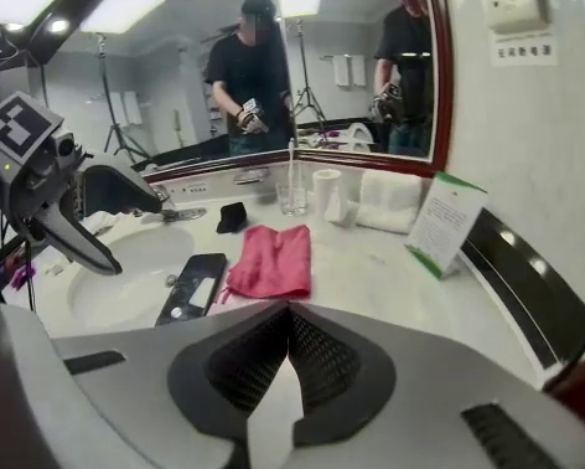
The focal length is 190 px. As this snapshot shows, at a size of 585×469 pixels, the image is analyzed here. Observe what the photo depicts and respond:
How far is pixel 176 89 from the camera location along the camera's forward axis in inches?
56.25

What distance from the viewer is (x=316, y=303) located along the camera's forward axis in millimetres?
263

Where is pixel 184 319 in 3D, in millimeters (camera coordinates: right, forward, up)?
(-157, 246, -128)

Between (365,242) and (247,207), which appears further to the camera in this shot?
(247,207)

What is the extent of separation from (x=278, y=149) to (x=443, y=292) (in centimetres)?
51.9

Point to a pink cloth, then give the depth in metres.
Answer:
[272,262], 0.322 metres

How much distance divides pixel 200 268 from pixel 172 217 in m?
0.327

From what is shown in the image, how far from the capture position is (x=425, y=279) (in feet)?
0.839

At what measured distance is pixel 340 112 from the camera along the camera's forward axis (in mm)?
1922

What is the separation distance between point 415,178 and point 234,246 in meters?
0.395

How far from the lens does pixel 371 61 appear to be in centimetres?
154.3

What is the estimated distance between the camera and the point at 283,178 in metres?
0.556

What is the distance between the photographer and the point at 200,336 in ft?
0.210

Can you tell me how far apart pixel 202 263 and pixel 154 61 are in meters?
2.433

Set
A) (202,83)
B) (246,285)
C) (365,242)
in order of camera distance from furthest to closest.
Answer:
(202,83), (365,242), (246,285)

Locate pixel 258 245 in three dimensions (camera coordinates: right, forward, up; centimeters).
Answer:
(-6.4, 35.2, -2.1)

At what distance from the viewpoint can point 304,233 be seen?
363 millimetres

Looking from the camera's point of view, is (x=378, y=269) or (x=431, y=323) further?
(x=378, y=269)

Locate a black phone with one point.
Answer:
(195,285)
